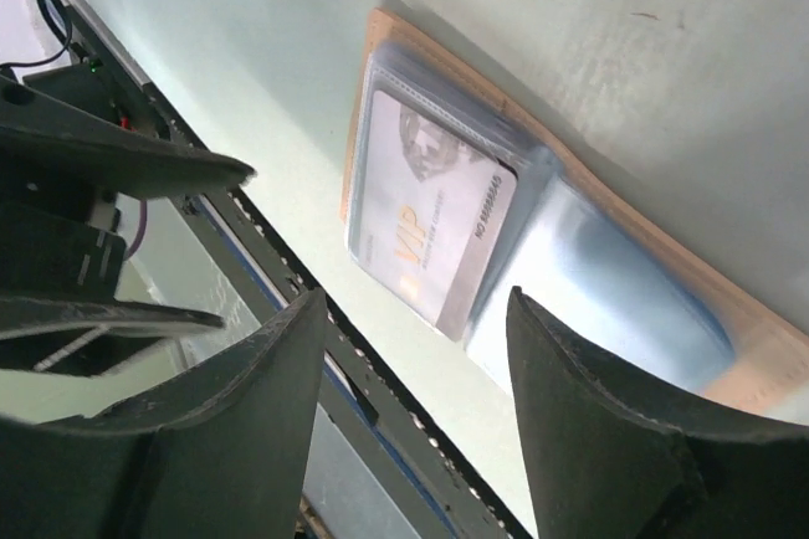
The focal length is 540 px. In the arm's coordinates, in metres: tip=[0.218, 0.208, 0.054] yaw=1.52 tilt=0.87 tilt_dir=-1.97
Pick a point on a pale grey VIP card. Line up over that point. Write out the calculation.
Pale grey VIP card: pixel (436, 190)
Where the gripper would land: (488, 257)
Offset right in the image ≈ -0.020 m
Offset up in the image ≈ 0.016 m
Image right, in the arm's axes = (cos(yaw), sin(yaw)) = (cos(1.52), sin(1.52)) = (0.051, 0.999)
Image up, in the arm's axes = (-sin(yaw), cos(yaw)) = (-0.999, 0.051)
Move = offset right × image right + offset up × image up = -0.020 × (0.051, 0.999) + 0.016 × (-0.999, 0.051) = (-0.017, -0.019) m
Target = tip + move = (0.218, 0.208) + (-0.017, -0.019) = (0.201, 0.189) m
Length of the move = √((-0.017)² + (-0.019)²) = 0.025 m
Lined up to begin with (within 0.02 m)? 0.025 ≥ 0.02, so no
